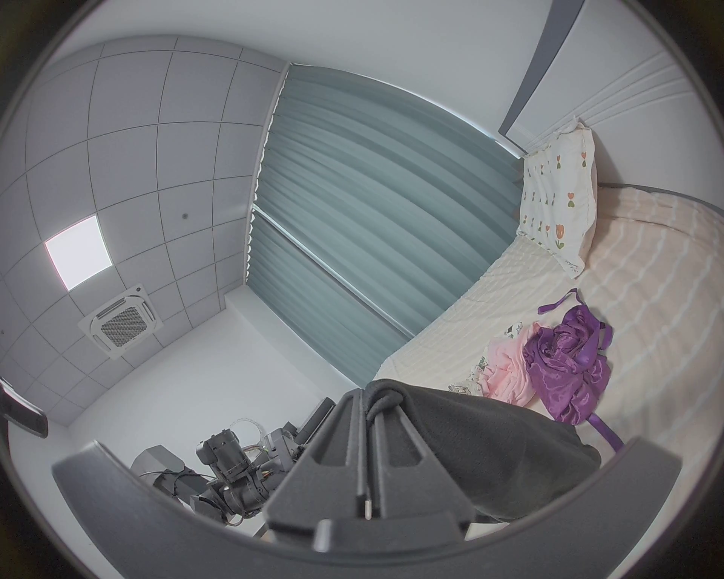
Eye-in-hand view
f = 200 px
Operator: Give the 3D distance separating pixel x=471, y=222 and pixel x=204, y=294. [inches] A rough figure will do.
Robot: About 139 in apart.
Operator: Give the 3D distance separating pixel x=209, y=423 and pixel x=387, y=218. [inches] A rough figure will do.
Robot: About 134 in apart.
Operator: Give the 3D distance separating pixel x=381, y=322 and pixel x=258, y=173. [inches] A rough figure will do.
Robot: About 93 in apart.
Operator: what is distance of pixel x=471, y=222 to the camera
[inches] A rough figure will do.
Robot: Approximately 51 in.
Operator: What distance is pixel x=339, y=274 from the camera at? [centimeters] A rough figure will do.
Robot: The depth is 214 cm.
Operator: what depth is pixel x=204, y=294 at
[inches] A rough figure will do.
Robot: Maybe 100 in.
